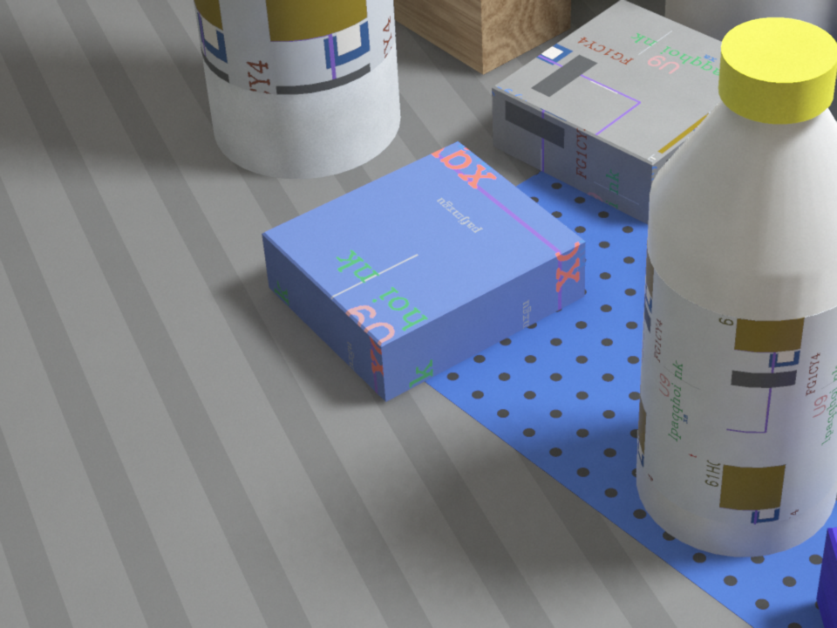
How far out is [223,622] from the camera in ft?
1.79

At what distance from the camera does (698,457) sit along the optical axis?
532 mm

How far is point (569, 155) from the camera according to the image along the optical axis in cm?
68.5

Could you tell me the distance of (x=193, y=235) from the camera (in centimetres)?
68.4

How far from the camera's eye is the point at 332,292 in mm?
614

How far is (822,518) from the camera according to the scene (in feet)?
1.83

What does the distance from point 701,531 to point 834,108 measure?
173mm

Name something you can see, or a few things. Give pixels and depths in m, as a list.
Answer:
- box (609, 104): 0.683 m

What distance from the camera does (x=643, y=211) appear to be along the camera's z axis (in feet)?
2.21

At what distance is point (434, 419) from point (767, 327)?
14.9 cm

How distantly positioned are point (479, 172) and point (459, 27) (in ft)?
0.36

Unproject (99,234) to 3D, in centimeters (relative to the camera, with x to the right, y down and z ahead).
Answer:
(-12.1, -3.0, 68.8)

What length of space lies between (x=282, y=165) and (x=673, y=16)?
0.18m

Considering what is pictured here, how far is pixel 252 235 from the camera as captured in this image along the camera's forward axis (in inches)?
26.89

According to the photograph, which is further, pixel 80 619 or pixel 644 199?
pixel 644 199

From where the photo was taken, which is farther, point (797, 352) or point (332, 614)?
point (332, 614)

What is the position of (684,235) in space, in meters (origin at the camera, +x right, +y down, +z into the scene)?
(0.072, -0.021, 0.488)

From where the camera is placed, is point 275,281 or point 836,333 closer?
point 836,333
